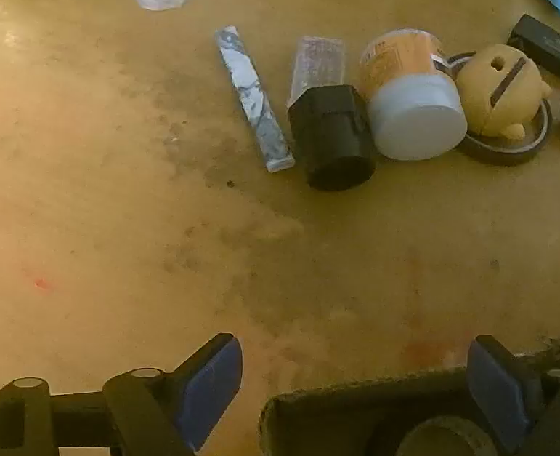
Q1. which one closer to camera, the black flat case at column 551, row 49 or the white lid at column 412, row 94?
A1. The white lid, I think.

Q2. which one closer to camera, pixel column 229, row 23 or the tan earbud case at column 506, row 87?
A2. The tan earbud case at column 506, row 87, I think.

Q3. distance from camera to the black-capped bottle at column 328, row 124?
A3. I'd estimate 28.8 cm.

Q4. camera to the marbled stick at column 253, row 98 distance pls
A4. It's roughly 33.0 cm from the lens.

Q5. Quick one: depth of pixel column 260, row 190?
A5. About 31.2 cm from the camera.

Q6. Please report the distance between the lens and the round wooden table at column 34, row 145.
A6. I'd estimate 32.4 cm.

